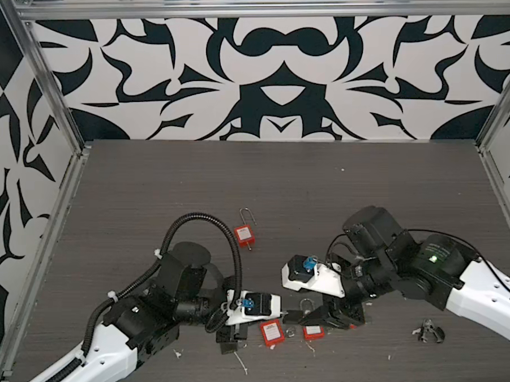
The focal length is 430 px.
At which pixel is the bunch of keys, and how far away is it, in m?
(427, 328), 0.885 m
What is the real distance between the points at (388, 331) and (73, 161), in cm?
98.7
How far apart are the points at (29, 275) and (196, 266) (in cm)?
64.4
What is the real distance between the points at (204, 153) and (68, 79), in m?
0.408
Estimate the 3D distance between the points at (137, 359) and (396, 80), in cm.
93.9
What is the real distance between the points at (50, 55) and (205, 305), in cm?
79.2
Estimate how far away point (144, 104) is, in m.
1.182
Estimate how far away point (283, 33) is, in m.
1.044
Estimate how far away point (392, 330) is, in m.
0.887
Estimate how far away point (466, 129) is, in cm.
126.3
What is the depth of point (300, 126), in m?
1.254
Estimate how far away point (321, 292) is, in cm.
62.8
